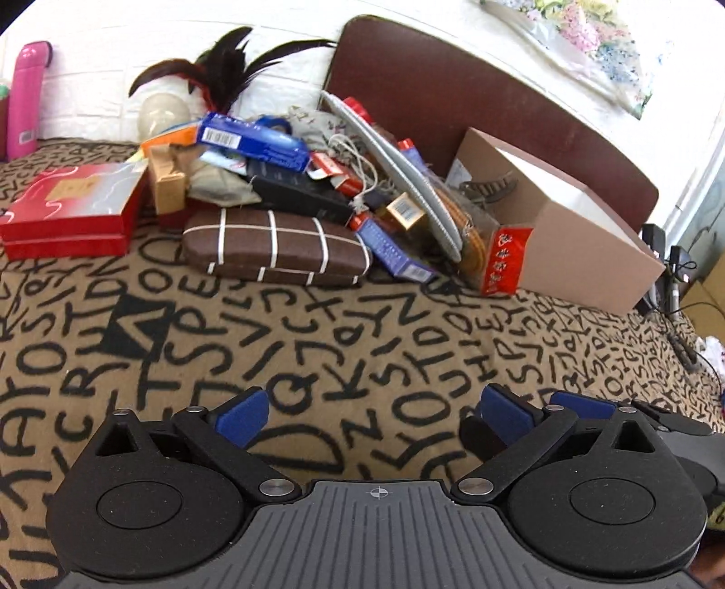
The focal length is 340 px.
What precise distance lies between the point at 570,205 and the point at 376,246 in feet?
1.743

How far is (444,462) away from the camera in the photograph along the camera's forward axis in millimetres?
188

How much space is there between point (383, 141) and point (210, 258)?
0.600 ft

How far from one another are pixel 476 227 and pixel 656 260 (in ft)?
1.253

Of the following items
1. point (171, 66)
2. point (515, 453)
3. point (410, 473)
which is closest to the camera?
point (515, 453)

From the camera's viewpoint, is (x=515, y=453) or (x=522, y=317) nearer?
(x=515, y=453)

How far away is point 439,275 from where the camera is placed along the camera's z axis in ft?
1.131

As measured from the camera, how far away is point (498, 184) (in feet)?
1.178

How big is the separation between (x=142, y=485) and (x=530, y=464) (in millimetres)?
83

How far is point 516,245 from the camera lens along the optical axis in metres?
0.280

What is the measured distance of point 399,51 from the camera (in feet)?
1.287

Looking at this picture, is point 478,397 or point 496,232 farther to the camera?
point 496,232

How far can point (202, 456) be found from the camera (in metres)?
0.069

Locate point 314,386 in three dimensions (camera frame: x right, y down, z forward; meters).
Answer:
(-0.038, 0.049, 0.203)

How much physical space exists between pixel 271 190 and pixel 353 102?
0.522 ft

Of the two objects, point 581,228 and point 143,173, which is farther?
point 581,228

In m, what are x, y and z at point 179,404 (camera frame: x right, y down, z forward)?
(-0.108, 0.053, 0.159)

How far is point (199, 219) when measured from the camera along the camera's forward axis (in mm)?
229

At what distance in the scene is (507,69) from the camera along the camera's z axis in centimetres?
44.4

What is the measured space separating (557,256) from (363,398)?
11.55 inches

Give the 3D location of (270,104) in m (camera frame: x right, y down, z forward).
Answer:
(-0.158, -0.303, 0.422)

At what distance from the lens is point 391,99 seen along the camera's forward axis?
0.446 metres

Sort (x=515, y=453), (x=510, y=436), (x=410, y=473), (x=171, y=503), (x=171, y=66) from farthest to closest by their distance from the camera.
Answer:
(x=171, y=66)
(x=410, y=473)
(x=510, y=436)
(x=515, y=453)
(x=171, y=503)
